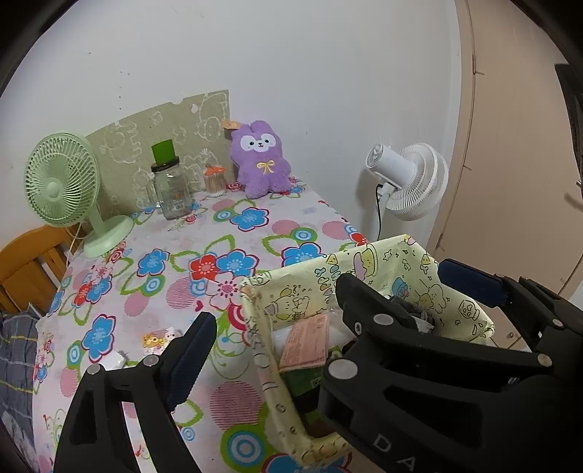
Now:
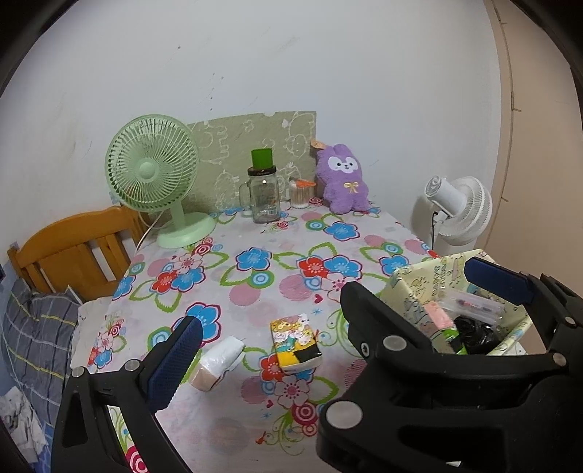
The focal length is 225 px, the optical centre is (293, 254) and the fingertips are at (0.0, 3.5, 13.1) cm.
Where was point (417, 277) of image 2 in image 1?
[286, 286]
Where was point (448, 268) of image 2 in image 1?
[344, 268]
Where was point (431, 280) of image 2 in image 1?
[315, 286]
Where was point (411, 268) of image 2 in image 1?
[272, 276]
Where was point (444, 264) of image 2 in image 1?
[334, 263]
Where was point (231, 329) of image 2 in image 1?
[120, 342]
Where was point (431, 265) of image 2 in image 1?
[310, 267]
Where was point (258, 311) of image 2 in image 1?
[144, 322]
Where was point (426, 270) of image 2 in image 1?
[298, 276]
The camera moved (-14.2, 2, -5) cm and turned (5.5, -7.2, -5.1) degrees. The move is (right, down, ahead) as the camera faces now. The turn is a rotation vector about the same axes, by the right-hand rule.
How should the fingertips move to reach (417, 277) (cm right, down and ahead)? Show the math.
In image 1: (286, 286)
Lens distortion: too large to triangulate
Estimated depth ~ 25.4 cm
Right of the camera ~ 15.7 cm
Down from the camera ~ 2.9 cm
Offset = (right, down, depth) - fingertips = (15.7, 2.9, 25.4) - (0.0, 3.5, 13.1) = (15.7, -0.6, 12.3) cm
Would closing now pinch that exact spot? no
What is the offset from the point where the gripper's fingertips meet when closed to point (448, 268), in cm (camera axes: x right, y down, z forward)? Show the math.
In image 1: (344, 268)
Lens distortion: too large to triangulate
Estimated depth ~ 26.3 cm
Right of the camera ~ 21.8 cm
Down from the camera ~ 1.9 cm
Offset = (right, down, depth) - fingertips = (21.8, 1.9, 26.3) - (0.0, 3.5, 13.1) = (21.8, -1.6, 13.2) cm
Would closing now pinch that exact spot? no
